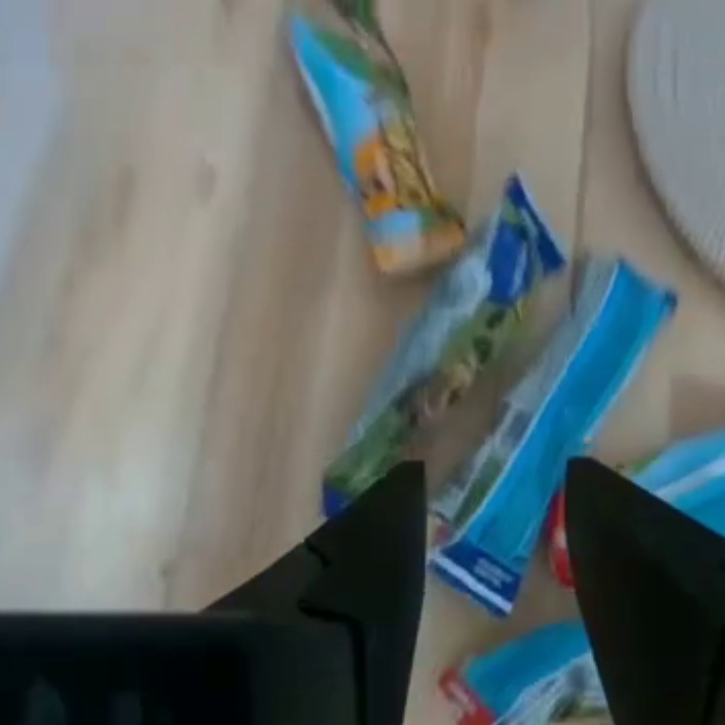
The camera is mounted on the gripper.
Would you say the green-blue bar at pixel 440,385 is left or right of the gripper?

I'm going with left.

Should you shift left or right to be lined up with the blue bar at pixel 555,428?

Right.

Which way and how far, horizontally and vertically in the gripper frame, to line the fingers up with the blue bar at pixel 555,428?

It's 27mm to the right and 35mm down in the gripper's frame.

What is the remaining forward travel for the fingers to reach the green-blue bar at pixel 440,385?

Still 98mm.

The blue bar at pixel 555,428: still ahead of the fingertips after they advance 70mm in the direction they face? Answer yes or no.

Yes

